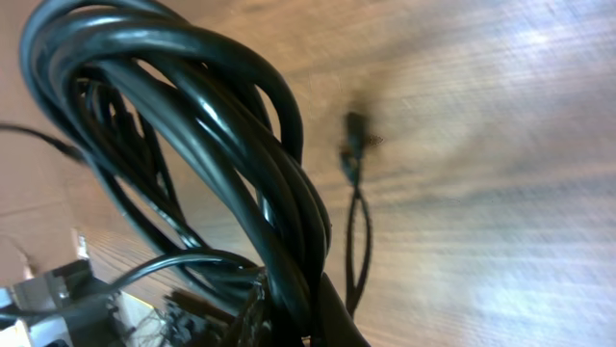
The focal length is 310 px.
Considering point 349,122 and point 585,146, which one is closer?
point 585,146

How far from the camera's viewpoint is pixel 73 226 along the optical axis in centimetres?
75.1

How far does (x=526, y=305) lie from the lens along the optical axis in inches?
8.26

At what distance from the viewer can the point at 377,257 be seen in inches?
10.65

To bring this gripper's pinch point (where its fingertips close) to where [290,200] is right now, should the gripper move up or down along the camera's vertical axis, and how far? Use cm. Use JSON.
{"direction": "up", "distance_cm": 2.8}

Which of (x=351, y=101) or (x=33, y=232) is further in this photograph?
(x=33, y=232)

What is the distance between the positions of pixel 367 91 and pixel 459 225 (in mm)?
120

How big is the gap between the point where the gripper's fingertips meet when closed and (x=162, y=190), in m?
0.07

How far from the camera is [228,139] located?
0.06 meters

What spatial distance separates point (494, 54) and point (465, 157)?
0.07 metres

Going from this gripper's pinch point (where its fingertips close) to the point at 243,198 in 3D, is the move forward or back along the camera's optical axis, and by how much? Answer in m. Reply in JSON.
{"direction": "back", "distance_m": 0.030}

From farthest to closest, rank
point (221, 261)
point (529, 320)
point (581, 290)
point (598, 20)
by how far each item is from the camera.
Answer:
point (529, 320)
point (581, 290)
point (598, 20)
point (221, 261)

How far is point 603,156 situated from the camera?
0.17 m

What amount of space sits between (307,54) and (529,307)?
24.9 centimetres

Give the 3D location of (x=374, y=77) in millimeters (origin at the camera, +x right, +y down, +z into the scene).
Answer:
(52, -71, 234)

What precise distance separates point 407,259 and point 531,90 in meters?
0.15

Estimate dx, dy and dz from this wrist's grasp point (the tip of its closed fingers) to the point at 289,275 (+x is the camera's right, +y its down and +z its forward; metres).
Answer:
(-0.003, -0.012, -0.025)

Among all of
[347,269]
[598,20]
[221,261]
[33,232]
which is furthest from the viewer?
[33,232]

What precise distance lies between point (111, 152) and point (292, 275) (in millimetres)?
78

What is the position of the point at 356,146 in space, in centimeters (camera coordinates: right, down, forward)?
(4.2, -2.0, 25.7)

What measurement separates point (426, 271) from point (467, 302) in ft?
0.11

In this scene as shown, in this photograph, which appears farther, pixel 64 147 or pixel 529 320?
pixel 64 147

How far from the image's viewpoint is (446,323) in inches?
9.75

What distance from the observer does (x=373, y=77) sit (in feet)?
0.77

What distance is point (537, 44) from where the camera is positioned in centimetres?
17.4

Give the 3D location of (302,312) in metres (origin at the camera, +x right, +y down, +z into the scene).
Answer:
(-0.001, 0.032, 0.071)

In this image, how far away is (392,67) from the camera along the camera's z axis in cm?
22.5
